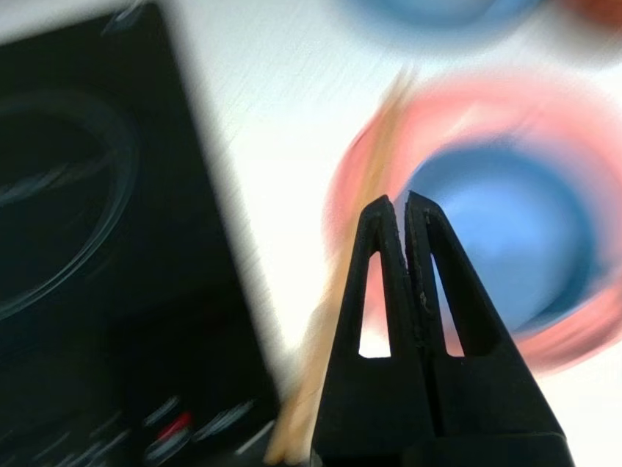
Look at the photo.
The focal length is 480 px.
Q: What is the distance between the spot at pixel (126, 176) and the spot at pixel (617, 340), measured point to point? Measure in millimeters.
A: ~356 mm
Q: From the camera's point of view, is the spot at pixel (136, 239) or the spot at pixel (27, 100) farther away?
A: the spot at pixel (27, 100)
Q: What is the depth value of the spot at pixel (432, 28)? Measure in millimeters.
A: ~394 mm
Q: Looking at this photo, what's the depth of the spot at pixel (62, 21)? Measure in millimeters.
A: ~473 mm
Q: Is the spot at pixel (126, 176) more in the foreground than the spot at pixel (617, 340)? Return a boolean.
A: false
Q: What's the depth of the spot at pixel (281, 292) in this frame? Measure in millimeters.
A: ~312 mm
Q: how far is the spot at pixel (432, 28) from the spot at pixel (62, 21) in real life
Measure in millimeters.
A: ~348 mm
